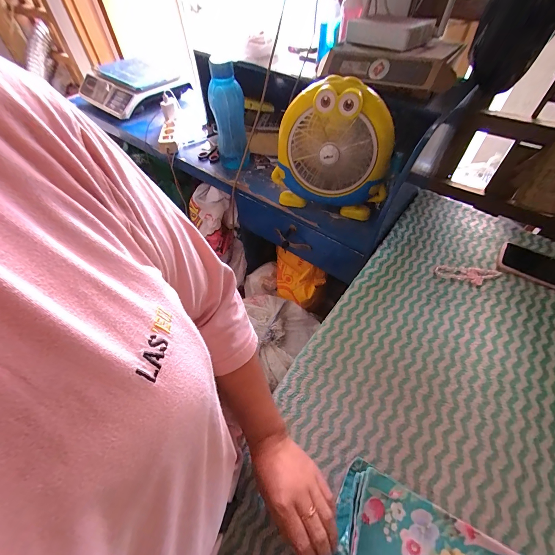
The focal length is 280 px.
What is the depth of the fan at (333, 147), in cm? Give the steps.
Opposite edges: (346, 76), (346, 218)
True size ≈ 30.6 cm
Size in pixels = 218 − 76 = 142 px
Depth = focal length × true size ÷ size in pixels = 280 × 30.6 ÷ 142 = 60.3 cm
